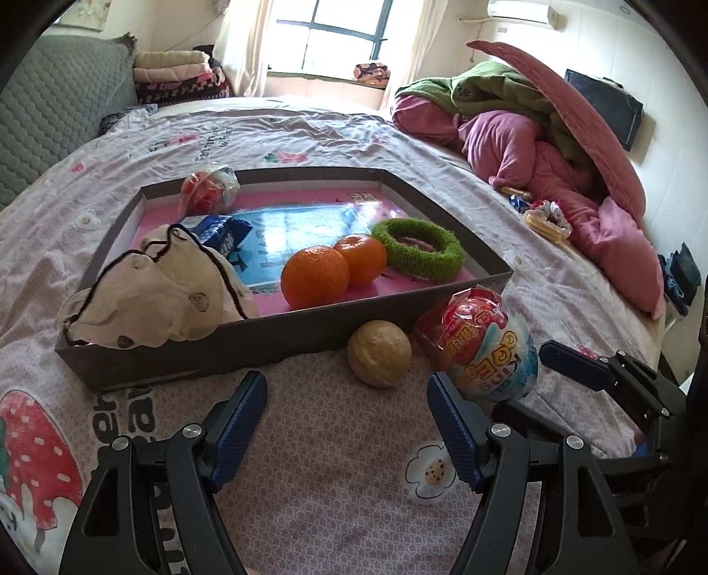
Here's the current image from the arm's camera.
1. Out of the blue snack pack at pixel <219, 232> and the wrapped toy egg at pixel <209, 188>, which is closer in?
the blue snack pack
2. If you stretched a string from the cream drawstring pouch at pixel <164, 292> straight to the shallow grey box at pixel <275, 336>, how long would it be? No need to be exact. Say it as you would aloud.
six centimetres
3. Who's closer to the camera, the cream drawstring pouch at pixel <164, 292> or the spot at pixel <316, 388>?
the cream drawstring pouch at pixel <164, 292>
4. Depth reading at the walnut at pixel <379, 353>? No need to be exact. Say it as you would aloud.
thirteen centimetres
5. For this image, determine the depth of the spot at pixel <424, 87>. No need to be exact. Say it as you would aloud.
seventy-seven centimetres
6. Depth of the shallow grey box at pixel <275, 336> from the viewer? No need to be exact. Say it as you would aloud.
thirteen centimetres
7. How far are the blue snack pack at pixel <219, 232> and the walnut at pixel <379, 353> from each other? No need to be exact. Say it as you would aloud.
thirteen centimetres
